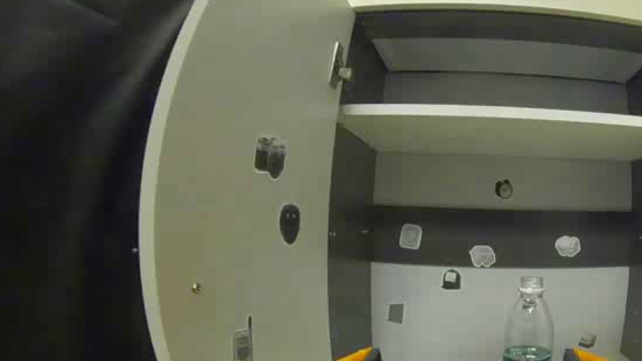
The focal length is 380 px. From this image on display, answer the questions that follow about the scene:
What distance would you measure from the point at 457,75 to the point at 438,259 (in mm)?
391

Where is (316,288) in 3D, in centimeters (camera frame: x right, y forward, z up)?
(-1.1, 38.1, -12.6)

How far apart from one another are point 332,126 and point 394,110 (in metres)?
0.078

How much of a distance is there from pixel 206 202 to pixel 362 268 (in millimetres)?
428

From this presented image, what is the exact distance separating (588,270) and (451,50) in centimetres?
49.7

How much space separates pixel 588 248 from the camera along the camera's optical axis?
19.80 inches

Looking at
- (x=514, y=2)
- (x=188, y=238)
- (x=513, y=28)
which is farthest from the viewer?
(x=513, y=28)

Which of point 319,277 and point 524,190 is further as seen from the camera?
point 524,190

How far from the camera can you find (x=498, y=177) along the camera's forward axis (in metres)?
0.597

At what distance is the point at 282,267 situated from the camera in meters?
0.321

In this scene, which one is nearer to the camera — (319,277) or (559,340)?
(319,277)

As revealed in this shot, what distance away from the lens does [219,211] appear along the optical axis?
0.245m

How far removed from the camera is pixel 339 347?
0.469 m

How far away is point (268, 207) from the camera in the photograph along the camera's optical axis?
303mm

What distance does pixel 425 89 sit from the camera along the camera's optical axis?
0.664 metres

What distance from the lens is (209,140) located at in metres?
0.233

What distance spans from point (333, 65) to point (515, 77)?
0.395 metres

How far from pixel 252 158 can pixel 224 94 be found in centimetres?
6.1

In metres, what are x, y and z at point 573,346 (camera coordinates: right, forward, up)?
(0.413, 0.481, -0.345)

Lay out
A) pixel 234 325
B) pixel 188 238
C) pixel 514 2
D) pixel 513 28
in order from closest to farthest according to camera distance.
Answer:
pixel 188 238 < pixel 234 325 < pixel 514 2 < pixel 513 28

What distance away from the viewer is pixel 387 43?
56.2 cm

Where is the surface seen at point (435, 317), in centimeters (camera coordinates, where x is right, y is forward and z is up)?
(18.6, 59.6, -27.7)
